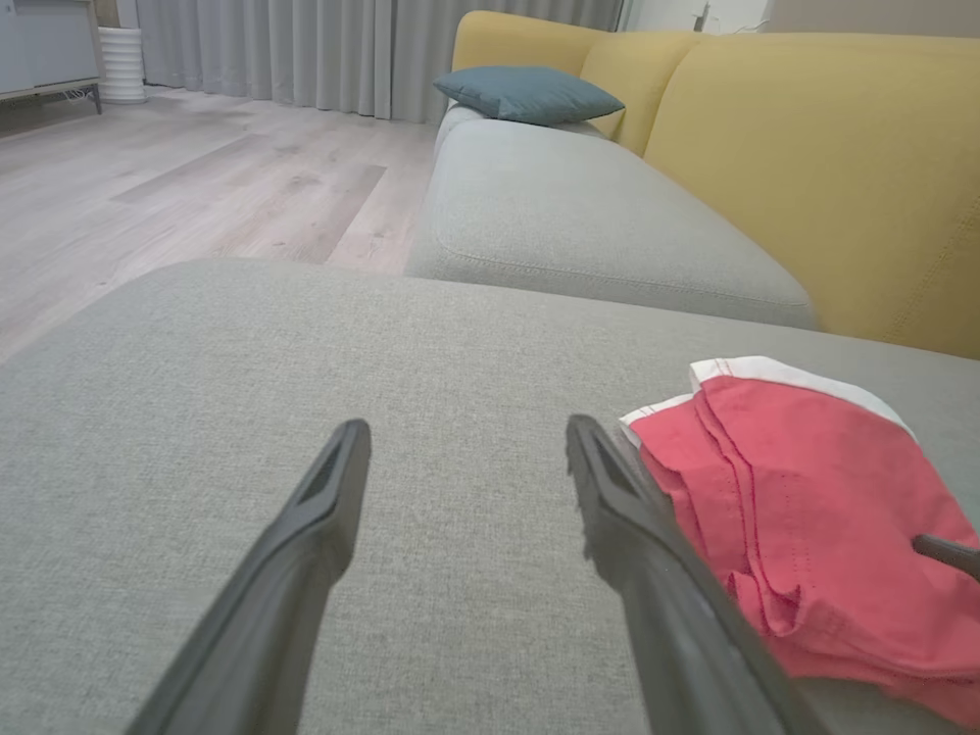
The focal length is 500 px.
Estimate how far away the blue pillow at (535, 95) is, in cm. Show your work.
Actual size ~ 54.6 cm
Opposite edges: (448, 95), (613, 95)
Apparent size = 613 - 448 = 165 px
Distance = focal length * actual size / apparent size = 500 * 54.6 / 165 = 165.5 cm
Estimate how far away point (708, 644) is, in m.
0.059
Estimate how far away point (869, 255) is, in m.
0.642
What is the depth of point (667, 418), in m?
0.259
